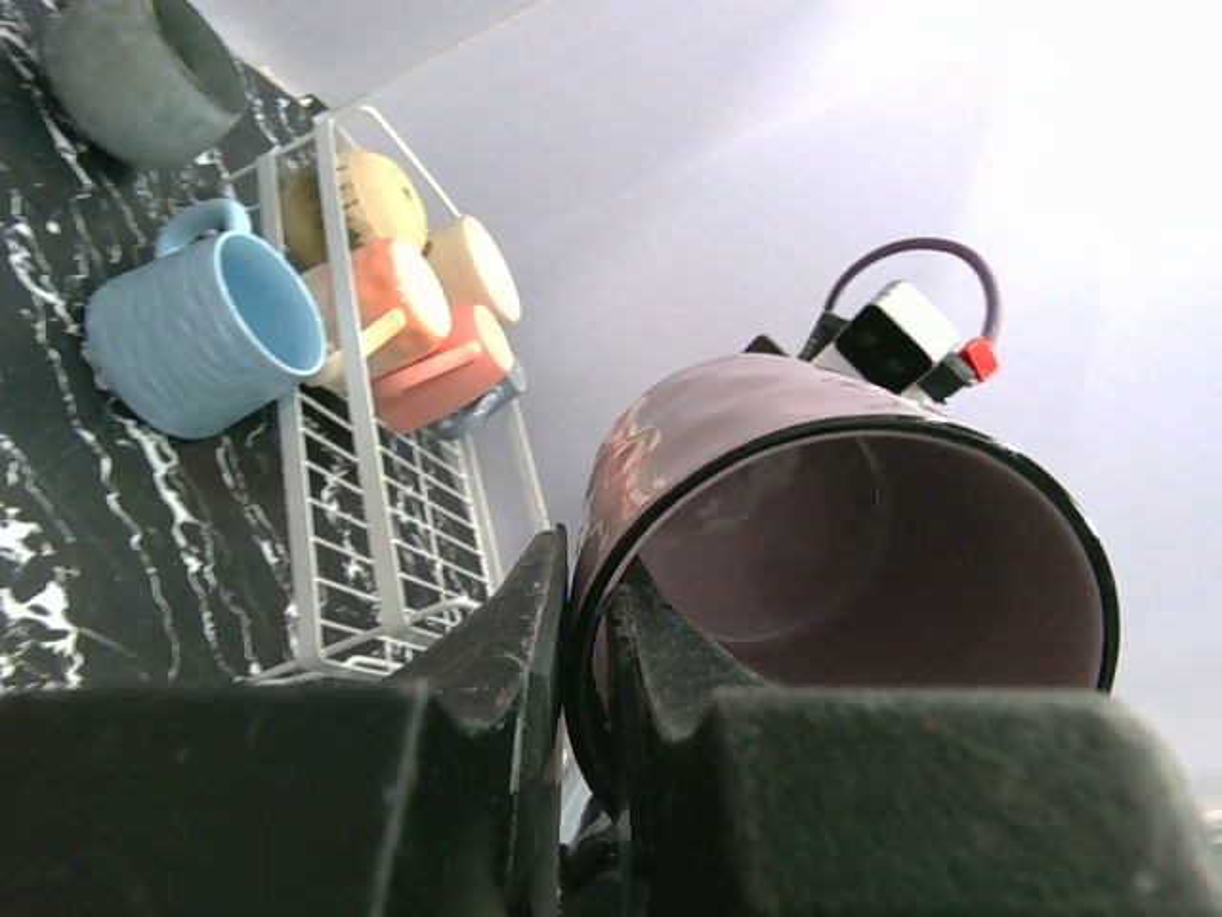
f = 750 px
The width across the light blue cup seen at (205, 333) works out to 0.125 metres.
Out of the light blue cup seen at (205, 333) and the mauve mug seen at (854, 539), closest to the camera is the mauve mug.
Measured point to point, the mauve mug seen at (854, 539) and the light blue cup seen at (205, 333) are 0.347 metres apart.
